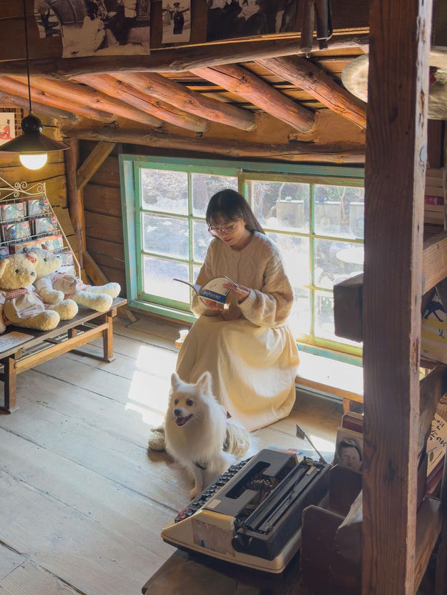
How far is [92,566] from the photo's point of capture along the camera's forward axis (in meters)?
2.55

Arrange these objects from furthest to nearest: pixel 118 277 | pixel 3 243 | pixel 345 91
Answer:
pixel 118 277 > pixel 3 243 > pixel 345 91

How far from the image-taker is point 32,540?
271cm

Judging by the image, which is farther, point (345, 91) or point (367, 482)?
point (345, 91)

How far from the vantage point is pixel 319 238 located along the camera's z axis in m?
3.91

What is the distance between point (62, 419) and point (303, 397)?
5.02ft

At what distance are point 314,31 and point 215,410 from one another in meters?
1.67

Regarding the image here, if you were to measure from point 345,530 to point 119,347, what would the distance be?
142 inches

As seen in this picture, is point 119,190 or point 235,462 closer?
point 235,462

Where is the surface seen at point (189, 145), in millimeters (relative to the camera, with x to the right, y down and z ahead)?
(-246, -1086, 4318)

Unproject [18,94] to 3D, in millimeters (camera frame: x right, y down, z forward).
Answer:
(-1413, -1393, 4161)

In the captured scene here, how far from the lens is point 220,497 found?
5.38 ft

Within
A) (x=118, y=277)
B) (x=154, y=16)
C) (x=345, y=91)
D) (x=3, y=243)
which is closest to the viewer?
(x=154, y=16)

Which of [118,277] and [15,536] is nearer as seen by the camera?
[15,536]

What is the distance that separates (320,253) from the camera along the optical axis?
3964 millimetres

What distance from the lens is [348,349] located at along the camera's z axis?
391cm

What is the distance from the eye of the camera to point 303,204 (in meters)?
3.96

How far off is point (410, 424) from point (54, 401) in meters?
3.18

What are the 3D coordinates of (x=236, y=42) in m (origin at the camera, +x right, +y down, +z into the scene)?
(0.05, -0.95, 2.27)

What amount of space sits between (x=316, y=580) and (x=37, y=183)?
4.14m

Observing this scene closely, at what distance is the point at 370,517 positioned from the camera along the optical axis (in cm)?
123

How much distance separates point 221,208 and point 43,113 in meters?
2.06

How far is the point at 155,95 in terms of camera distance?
3353mm
